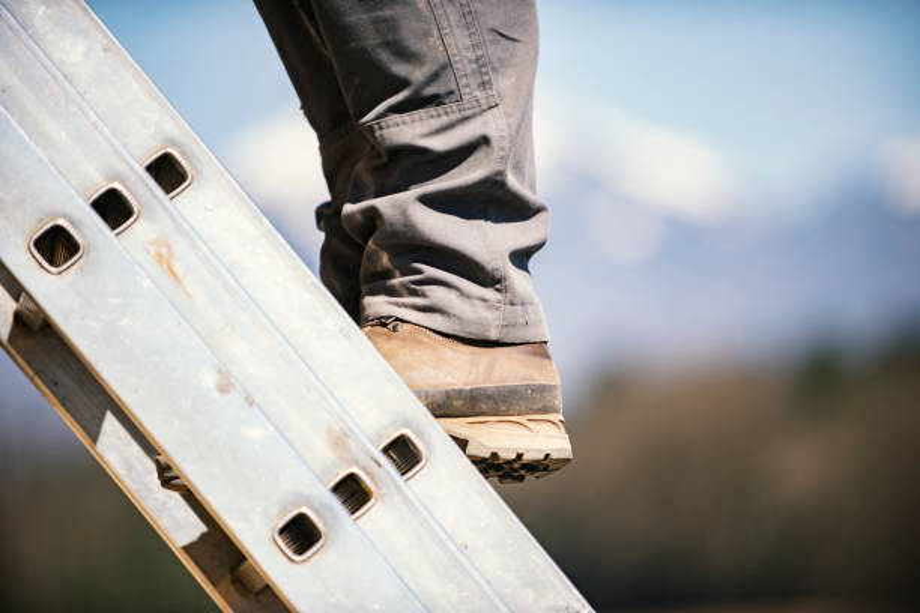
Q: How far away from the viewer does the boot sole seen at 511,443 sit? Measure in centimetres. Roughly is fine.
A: 112 centimetres
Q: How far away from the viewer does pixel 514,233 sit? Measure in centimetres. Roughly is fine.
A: 115 centimetres
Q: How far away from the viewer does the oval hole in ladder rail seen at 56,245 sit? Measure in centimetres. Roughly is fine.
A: 88 centimetres
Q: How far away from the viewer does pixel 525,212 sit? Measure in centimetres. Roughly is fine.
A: 116 centimetres
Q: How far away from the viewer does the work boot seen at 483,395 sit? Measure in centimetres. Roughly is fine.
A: 113 centimetres
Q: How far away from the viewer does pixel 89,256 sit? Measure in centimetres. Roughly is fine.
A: 86 centimetres
